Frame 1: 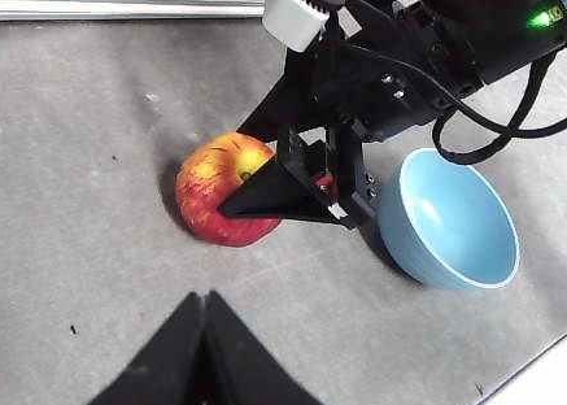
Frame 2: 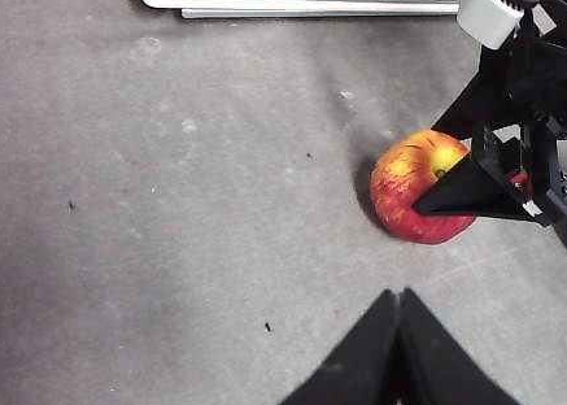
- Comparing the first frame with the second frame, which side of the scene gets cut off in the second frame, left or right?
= right
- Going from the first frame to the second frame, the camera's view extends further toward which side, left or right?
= left
